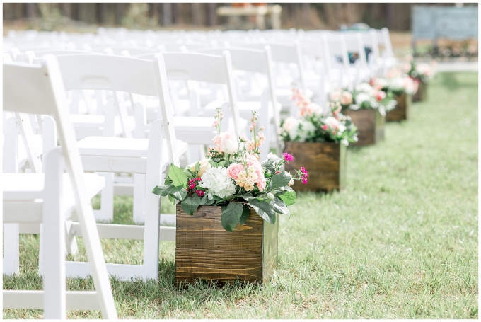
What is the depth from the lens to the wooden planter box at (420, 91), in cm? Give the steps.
Edges: (422, 81), (413, 102)
True size across the line of sight ≈ 31.7 cm
Size in pixels = √((422 - 413)² + (102 - 81)²) = 23 px
Focal length ≈ 670 px
Distance from the camera = focal length · true size / size in pixels = 670 · 31.7 / 23 = 923.4 cm
